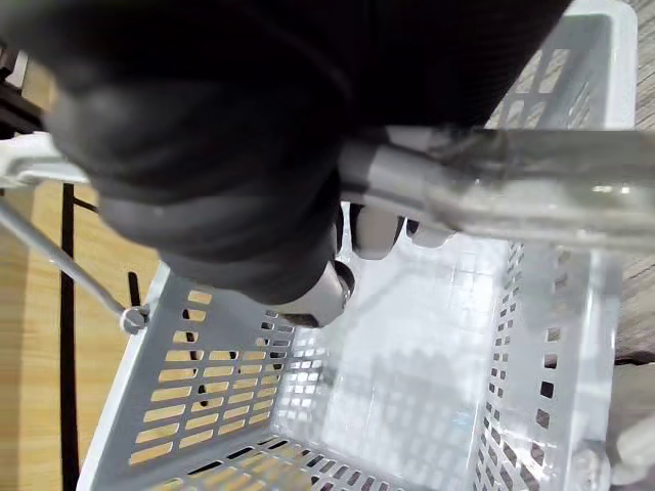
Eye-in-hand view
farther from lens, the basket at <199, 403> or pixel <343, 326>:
pixel <343, 326>
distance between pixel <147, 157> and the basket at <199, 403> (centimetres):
27
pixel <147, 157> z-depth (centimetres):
4
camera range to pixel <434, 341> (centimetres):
32
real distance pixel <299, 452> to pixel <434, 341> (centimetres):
19
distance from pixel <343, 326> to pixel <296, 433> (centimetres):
14
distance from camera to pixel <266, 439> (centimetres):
35
